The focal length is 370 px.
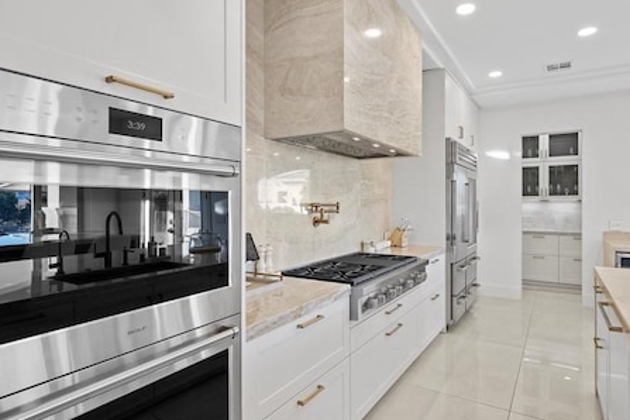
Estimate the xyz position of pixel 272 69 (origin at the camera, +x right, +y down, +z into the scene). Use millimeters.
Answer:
(-240, -855, 2275)

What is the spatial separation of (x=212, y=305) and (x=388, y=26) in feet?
7.03

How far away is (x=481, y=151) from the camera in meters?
5.13

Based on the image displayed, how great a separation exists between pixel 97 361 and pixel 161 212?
0.40 metres

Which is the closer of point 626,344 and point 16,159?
point 16,159

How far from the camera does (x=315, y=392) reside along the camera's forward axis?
172cm

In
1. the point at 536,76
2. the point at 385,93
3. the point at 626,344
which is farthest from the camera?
the point at 536,76

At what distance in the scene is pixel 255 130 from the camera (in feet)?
7.45

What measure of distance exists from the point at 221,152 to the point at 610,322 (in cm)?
190

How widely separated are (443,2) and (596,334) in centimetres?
254

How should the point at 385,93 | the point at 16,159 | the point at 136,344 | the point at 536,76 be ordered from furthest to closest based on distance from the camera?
the point at 536,76
the point at 385,93
the point at 136,344
the point at 16,159

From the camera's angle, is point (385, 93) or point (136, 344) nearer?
point (136, 344)

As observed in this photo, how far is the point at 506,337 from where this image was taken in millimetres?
3463

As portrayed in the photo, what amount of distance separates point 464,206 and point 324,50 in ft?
8.67

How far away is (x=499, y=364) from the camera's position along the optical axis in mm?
2907

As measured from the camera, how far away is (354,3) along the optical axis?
6.85 ft

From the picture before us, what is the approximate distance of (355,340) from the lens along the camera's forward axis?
6.76ft

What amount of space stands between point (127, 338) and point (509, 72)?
4.34 meters

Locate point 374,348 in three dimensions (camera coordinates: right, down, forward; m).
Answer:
(0.38, 0.84, 2.26)

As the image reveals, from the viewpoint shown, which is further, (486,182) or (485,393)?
(486,182)

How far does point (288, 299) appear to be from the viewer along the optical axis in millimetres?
1714

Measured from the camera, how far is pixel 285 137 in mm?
2256

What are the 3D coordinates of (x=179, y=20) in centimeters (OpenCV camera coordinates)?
(-39, -56, 114)
